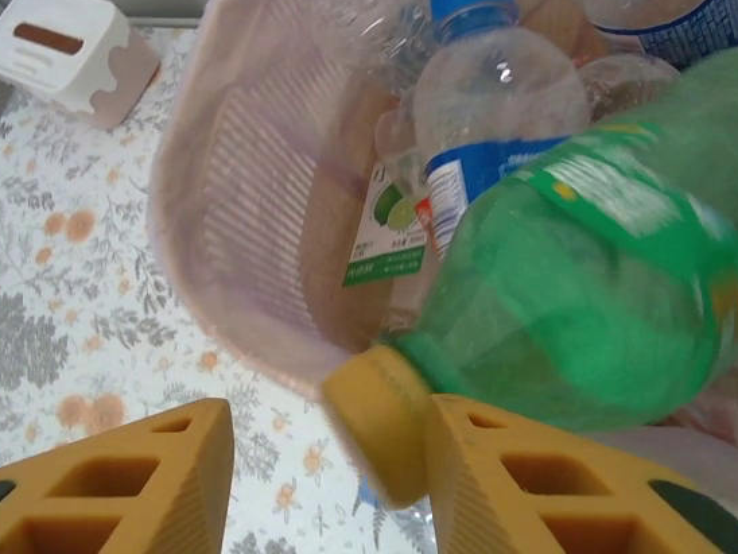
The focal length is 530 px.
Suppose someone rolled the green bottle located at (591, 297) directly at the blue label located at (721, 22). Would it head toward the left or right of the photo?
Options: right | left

right

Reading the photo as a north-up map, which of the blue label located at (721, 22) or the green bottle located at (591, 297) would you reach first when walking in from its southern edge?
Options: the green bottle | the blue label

the green bottle

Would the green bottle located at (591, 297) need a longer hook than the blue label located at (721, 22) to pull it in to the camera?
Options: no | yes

no

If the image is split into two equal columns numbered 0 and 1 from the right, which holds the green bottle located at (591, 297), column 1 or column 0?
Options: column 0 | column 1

column 0

